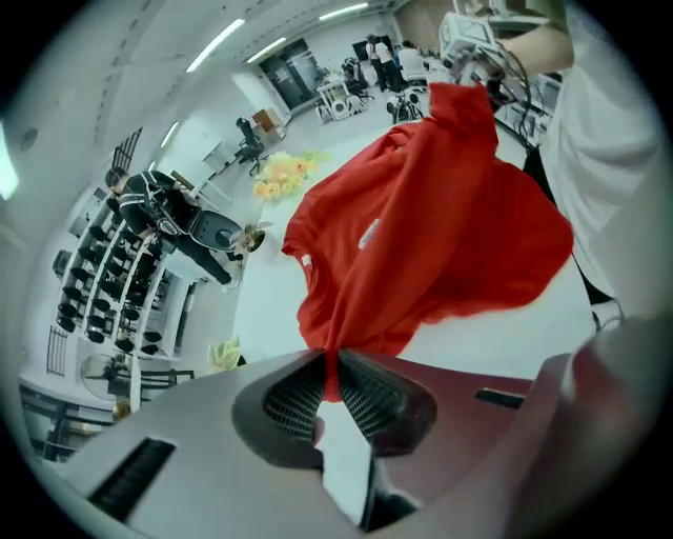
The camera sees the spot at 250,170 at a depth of 3.25 meters.
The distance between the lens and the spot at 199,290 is 2.03 meters.
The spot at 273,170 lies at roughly 0.37 meters from the camera.
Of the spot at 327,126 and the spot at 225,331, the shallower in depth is the spot at 225,331.
